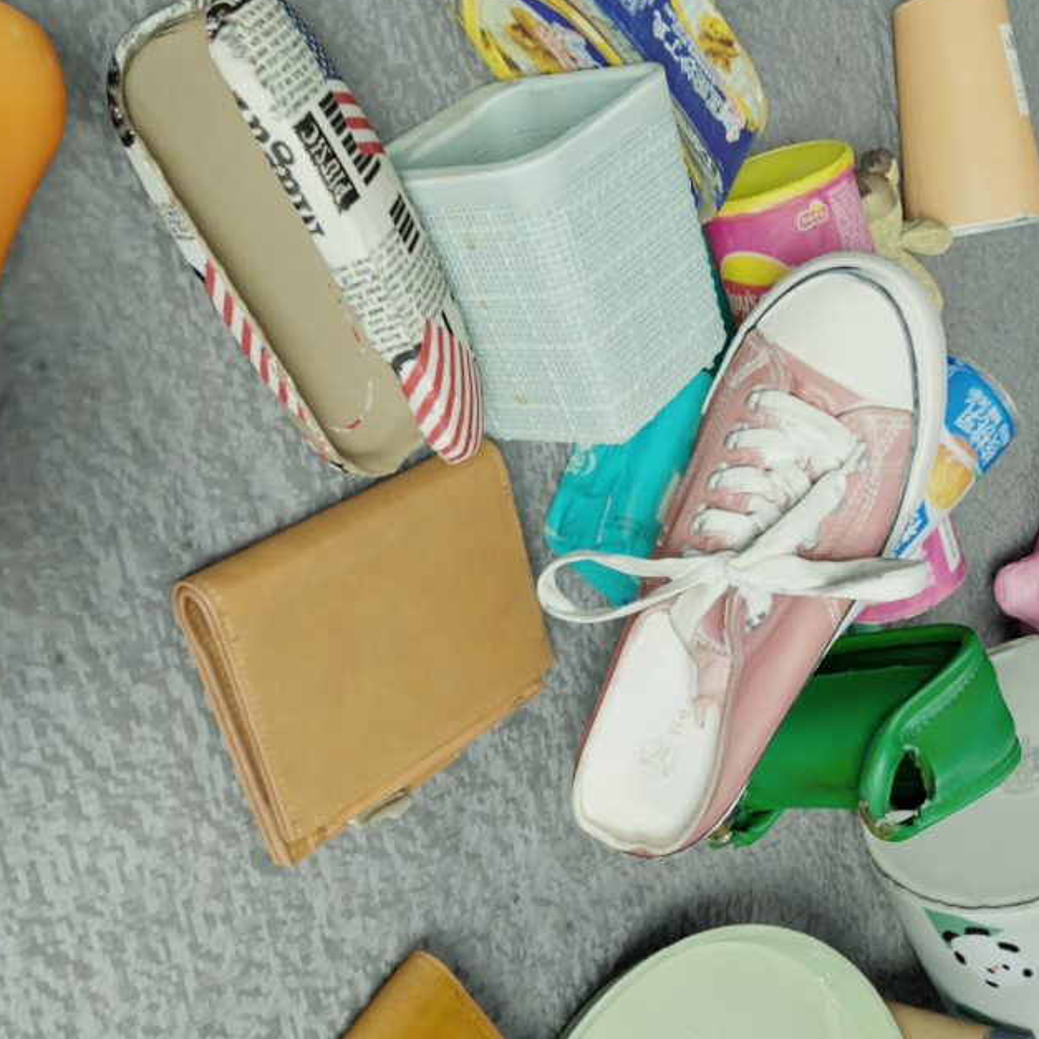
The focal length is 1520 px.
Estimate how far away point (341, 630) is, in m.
0.510
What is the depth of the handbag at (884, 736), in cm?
68.5
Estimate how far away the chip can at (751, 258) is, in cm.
68.5
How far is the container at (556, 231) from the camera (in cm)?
54.7
